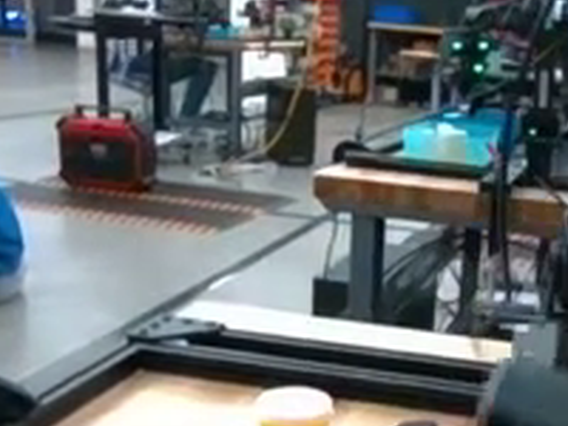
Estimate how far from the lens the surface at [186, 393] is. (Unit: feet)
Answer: The camera depth at the surface at [186, 393] is 2.6ft.
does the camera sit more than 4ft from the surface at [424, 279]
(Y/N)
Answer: Y.
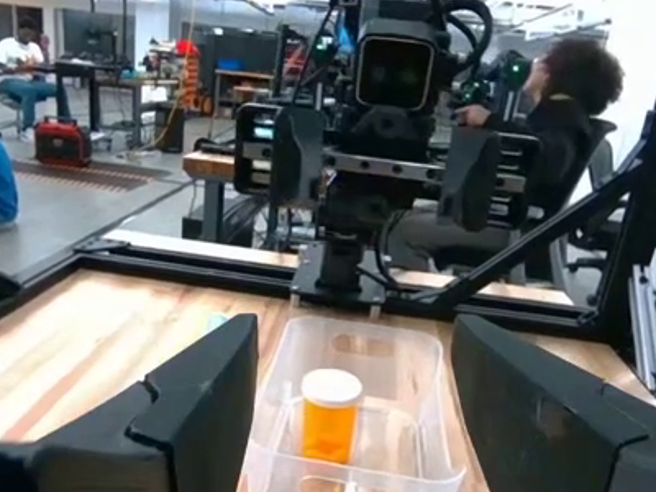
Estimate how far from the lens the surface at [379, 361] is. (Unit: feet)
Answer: The camera depth at the surface at [379, 361] is 2.0ft.
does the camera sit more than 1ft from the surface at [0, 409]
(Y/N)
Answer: Y.
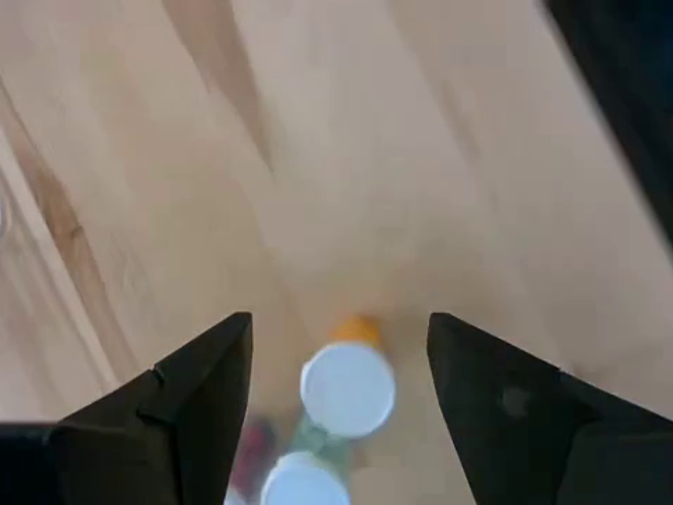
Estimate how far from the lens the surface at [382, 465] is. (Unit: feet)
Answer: The camera depth at the surface at [382, 465] is 0.6ft.
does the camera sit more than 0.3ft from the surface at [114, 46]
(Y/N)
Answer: Y.
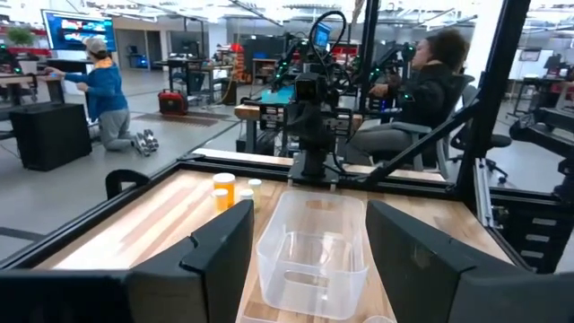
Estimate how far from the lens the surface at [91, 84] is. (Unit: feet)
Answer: The camera depth at the surface at [91, 84] is 9.9ft.
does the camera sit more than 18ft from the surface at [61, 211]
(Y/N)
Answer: N.
